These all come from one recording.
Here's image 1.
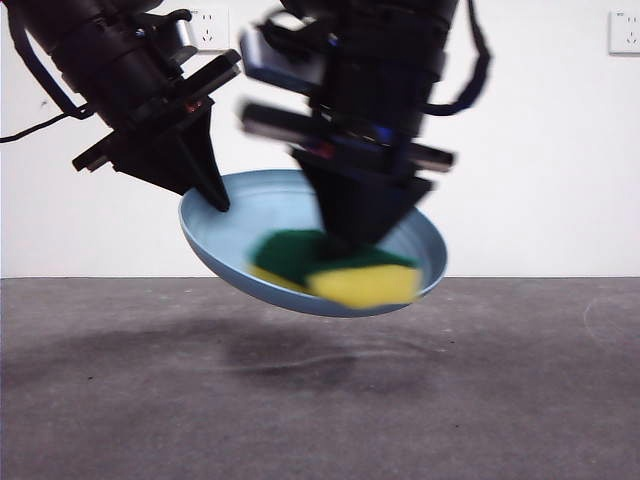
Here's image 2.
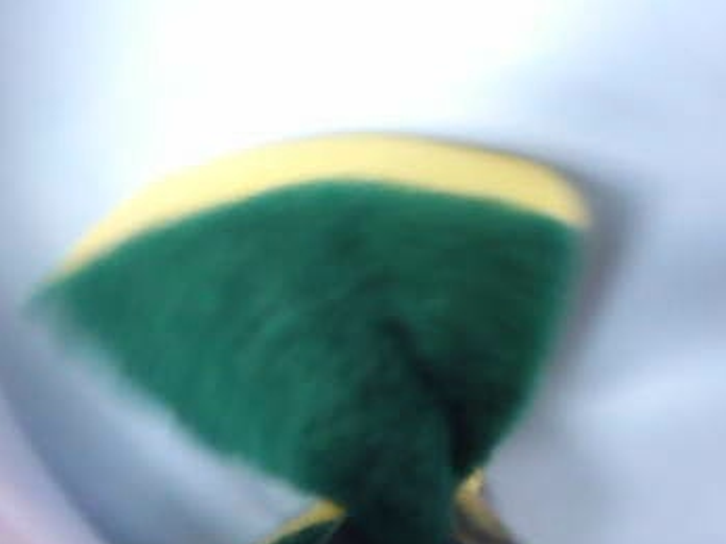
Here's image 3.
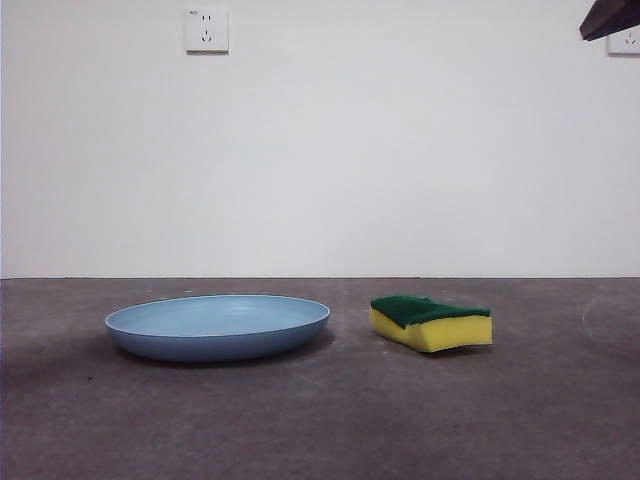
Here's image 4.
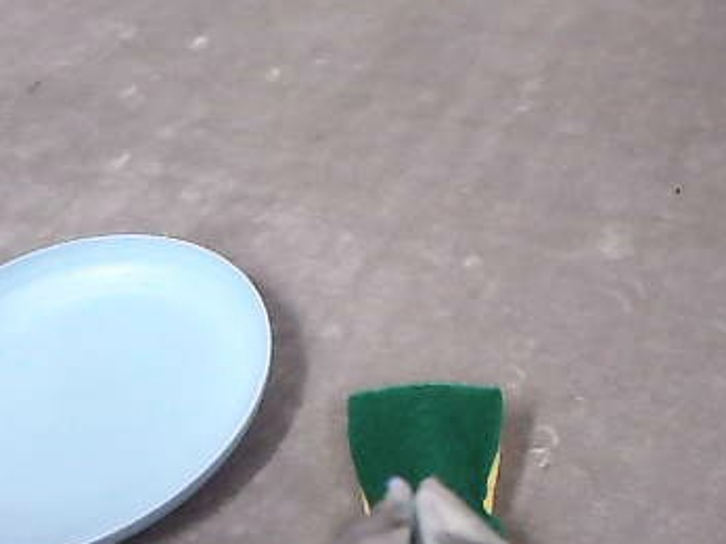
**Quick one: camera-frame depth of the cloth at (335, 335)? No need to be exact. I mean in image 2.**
Approx. 156 mm.

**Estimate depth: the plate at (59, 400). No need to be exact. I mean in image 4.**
Approx. 474 mm.

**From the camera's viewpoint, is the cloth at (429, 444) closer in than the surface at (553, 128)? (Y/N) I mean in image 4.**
Y.

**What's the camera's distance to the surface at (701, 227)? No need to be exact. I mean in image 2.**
Approx. 158 mm.

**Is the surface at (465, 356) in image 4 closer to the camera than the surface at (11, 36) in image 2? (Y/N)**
N.

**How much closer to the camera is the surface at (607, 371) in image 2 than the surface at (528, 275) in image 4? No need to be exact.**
317 mm.

